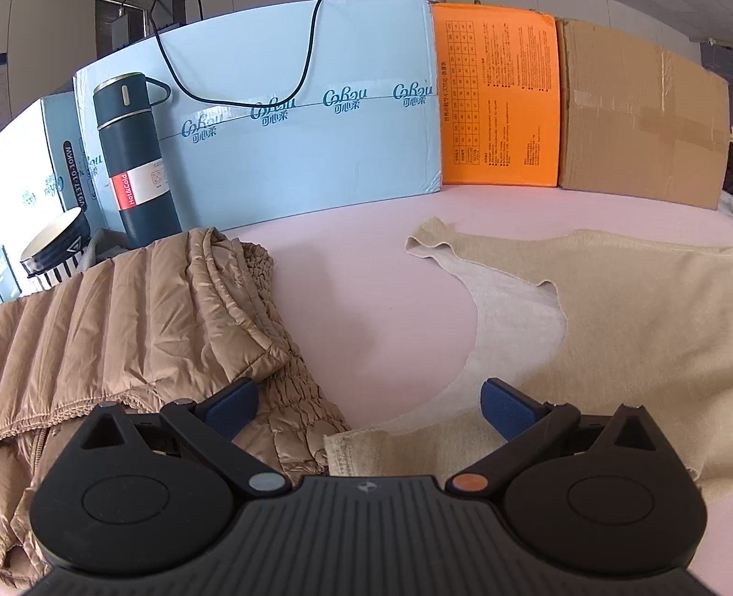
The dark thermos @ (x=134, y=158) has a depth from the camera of 28.6 cm.
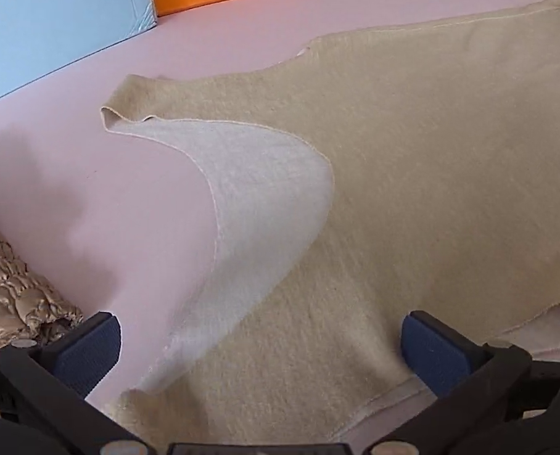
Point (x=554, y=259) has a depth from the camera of 17.2 cm.
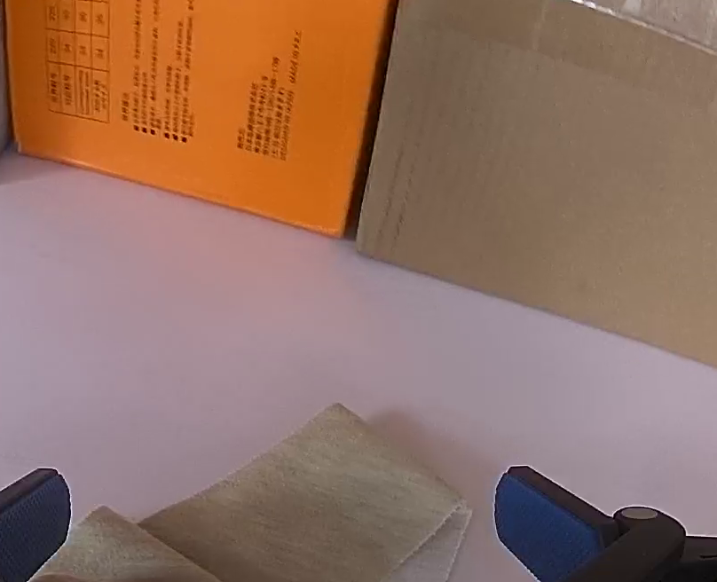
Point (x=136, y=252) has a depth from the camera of 29.4 cm.
